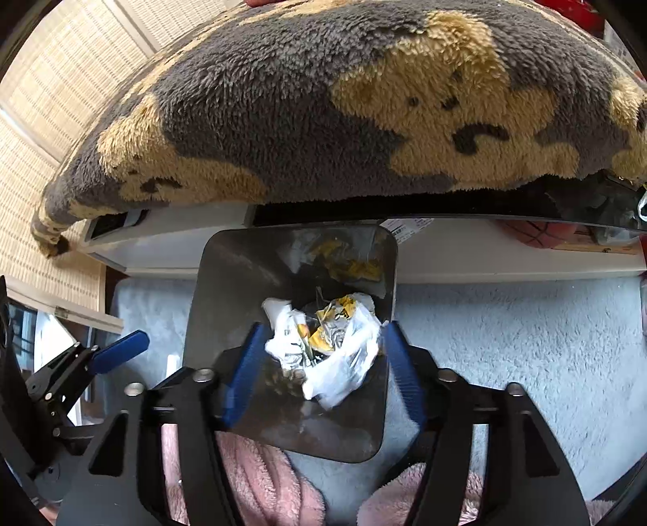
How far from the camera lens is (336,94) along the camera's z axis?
0.080 meters

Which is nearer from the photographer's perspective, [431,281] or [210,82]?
[210,82]

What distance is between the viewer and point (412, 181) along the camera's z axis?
131 millimetres

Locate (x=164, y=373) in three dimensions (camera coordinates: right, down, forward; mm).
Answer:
(-389, 264, 479)

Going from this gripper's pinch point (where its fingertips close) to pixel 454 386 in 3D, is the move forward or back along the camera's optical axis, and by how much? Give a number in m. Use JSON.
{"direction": "back", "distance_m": 0.061}

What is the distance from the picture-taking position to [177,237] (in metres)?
0.301

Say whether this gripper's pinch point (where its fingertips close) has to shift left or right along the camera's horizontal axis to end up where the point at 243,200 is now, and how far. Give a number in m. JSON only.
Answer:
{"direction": "left", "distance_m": 0.058}

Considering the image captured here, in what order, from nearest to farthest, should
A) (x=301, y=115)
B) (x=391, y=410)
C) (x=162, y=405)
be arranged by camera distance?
(x=162, y=405) → (x=301, y=115) → (x=391, y=410)

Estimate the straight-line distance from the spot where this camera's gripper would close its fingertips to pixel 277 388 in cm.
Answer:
9.7

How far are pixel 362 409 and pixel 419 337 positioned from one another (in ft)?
0.829

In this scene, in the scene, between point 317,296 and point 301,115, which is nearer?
point 301,115

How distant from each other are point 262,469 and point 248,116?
1.385ft

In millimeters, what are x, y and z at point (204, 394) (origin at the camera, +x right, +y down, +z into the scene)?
(-37, 40, 64)

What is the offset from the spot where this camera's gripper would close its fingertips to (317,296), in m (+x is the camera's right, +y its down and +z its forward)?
(-0.009, 0.008, 0.236)

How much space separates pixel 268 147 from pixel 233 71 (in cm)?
4.5

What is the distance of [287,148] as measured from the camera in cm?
11.3

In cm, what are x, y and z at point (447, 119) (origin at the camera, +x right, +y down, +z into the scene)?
(5.4, -6.3, 8.4)

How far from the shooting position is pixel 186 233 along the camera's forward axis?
0.288 meters

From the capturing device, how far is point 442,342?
364mm

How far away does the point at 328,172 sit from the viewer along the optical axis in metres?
0.132

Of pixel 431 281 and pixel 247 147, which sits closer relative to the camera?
pixel 247 147

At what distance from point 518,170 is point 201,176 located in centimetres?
19.2

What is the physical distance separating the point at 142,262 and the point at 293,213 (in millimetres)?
480

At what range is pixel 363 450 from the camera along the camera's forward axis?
0.480 ft

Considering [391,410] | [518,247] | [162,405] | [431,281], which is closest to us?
[162,405]

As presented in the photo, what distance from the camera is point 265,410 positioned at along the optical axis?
0.183m

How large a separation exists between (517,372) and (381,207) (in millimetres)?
380
